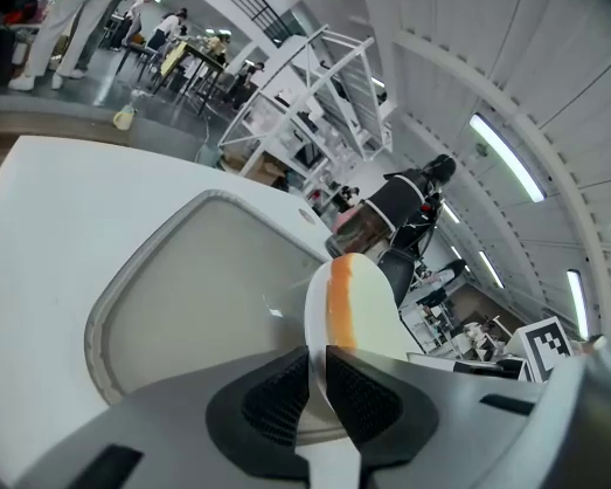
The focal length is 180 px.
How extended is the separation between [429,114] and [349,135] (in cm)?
172.1

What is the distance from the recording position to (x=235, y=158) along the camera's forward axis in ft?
5.85

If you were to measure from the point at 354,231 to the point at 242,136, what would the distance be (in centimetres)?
187.9

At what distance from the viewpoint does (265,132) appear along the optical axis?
5.123 ft

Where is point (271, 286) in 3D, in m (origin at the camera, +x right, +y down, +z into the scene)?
(-0.038, 0.045, 0.189)

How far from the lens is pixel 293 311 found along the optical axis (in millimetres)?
185

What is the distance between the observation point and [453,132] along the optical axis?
2118mm

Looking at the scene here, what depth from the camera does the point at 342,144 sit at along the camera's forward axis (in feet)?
7.46

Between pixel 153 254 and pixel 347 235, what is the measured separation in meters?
0.33

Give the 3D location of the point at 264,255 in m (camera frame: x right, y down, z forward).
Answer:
(-0.051, 0.014, 0.218)

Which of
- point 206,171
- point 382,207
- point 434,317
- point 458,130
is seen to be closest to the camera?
point 206,171

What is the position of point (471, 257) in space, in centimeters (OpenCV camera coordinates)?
(485.3, 31.3, 396.0)

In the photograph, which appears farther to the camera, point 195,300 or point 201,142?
point 201,142

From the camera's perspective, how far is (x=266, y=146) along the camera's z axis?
1.48 meters

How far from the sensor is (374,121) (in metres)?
2.17

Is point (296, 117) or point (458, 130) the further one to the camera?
point (458, 130)

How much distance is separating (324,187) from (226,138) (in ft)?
5.29

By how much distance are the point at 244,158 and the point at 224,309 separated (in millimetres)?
2144

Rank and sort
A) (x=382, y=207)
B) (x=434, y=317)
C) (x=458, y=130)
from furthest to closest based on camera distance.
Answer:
(x=434, y=317) → (x=458, y=130) → (x=382, y=207)

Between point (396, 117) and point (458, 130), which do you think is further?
point (396, 117)

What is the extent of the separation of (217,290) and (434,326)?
13.020ft

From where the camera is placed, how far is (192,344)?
9.5 cm

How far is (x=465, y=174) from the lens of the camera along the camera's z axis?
249.4 centimetres
